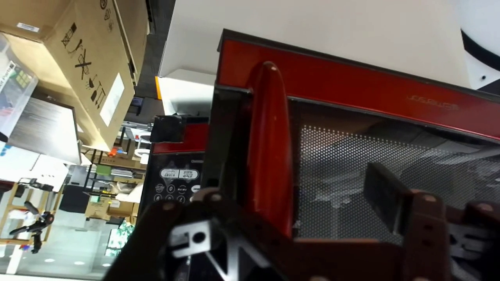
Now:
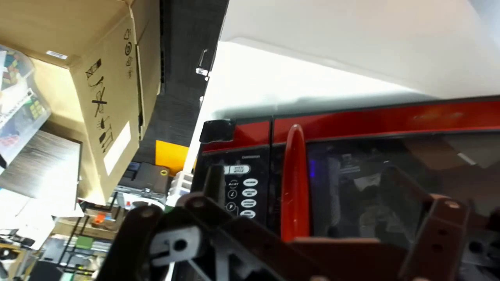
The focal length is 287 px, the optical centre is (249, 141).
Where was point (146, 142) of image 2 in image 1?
[145, 78]
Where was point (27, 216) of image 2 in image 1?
[41, 168]
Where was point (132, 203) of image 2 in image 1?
[140, 137]
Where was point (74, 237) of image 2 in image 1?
[94, 165]
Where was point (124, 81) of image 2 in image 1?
[106, 36]
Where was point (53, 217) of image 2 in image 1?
[65, 164]
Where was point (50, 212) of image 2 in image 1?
[61, 162]
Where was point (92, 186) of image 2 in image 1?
[94, 137]
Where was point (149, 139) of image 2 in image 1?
[147, 75]
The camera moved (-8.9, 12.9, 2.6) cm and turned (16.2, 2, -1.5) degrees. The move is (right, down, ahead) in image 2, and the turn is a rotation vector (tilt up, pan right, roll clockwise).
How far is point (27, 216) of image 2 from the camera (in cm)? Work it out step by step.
In image 1: (41, 168)
Lens distortion: small
Corrected for the turn = (41, 168) rotated by (-16.2, -2, 1.5) degrees = (8, 250)
Shift in y = 250 − 216 = 34 px
Pixels from centre = 250 − 141 = 109 px
Depth = (focal length × move down − pixels from centre × move ahead) ÷ shift = (287 × 12.9 − 109 × 2.6) ÷ 34 = (3702.3 − 283.4) ÷ 34 = 3418.9 ÷ 34 = 100.6 cm
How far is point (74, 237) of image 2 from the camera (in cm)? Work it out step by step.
In image 1: (94, 165)
Lens distortion: small
Corrected for the turn = (94, 165) rotated by (-16.2, -2, 1.5) degrees = (68, 248)
Shift in y = 248 − 237 = 11 px
Pixels from centre = 248 − 141 = 107 px
Depth = (focal length × move down − pixels from centre × move ahead) ÷ shift = (287 × 12.9 − 107 × 2.6) ÷ 11 = (3702.3 − 278.2) ÷ 11 = 3424.1 ÷ 11 = 311.3 cm
